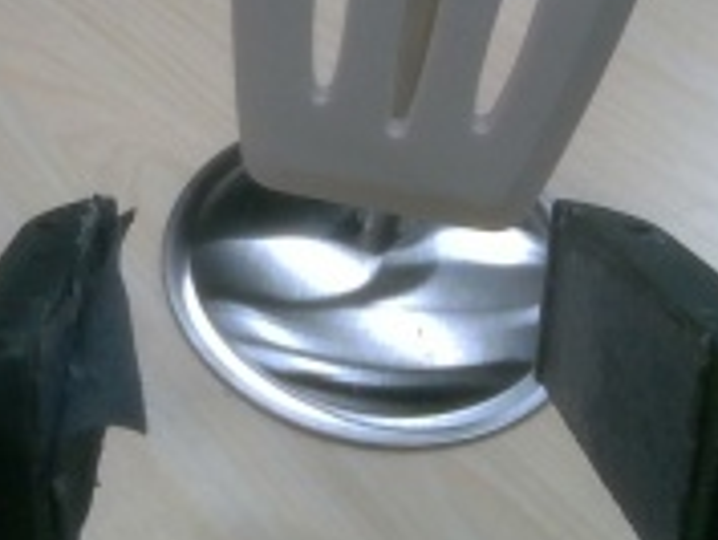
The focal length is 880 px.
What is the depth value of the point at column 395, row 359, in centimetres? That's 28.3 centimetres.
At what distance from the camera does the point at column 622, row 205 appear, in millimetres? About 346 millimetres from the camera.
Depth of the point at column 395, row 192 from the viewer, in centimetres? About 18.5 centimetres.
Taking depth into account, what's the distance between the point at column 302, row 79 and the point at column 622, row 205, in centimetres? ~20.7 centimetres
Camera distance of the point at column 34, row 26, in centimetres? Its depth is about 36.8 centimetres.
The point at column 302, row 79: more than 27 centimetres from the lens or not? no
